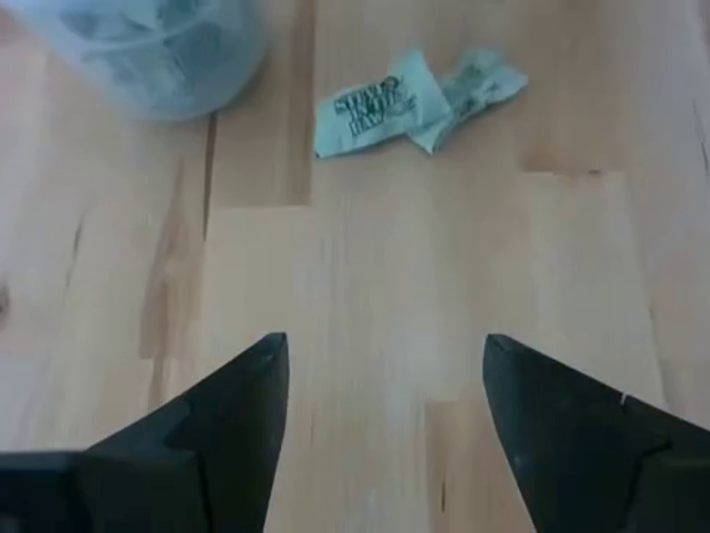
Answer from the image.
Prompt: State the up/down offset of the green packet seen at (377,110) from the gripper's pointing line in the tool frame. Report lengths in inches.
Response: up 2.0 inches

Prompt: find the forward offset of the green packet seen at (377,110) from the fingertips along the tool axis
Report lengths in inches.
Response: approximately 4.6 inches

